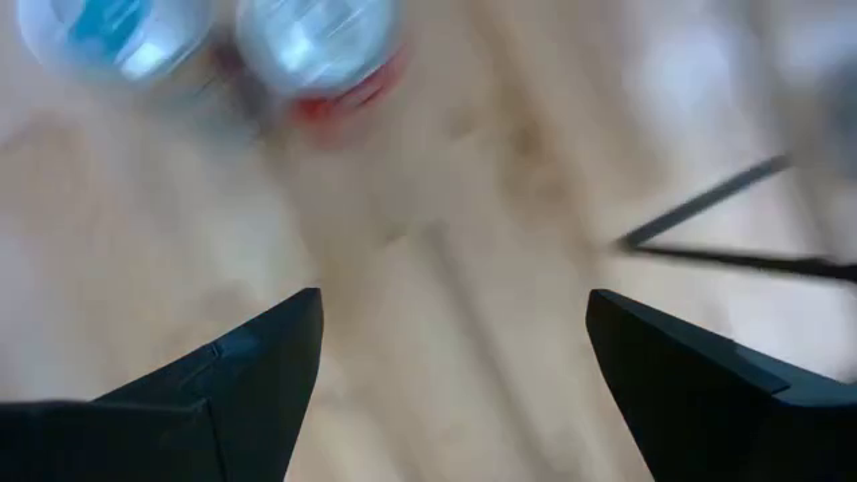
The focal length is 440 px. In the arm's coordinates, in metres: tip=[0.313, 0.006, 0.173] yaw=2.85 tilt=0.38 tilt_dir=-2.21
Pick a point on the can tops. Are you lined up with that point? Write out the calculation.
Can tops: at (323, 42)
Spot straight below the gripper: (405, 265)
Offset right in the image ≈ -0.041 m
Offset up in the image ≈ 0.088 m
Image right, in the arm's axes = (cos(yaw), sin(yaw)) = (cos(2.85), sin(2.85)) = (-0.958, 0.287)
Image up, in the arm's axes = (-sin(yaw), cos(yaw)) = (-0.287, -0.958)
Move = offset right · image right + offset up · image up = -0.041 · (-0.958, 0.287) + 0.088 · (-0.287, -0.958) = (0.014, -0.096) m
Goal = tip + move = (0.313, 0.006) + (0.014, -0.096) = (0.327, -0.090) m
Distance to move = √(0.014² + (-0.096)²) = 0.097 m
Lined up (within 0.02 m)? 0.097 ≥ 0.02, so no
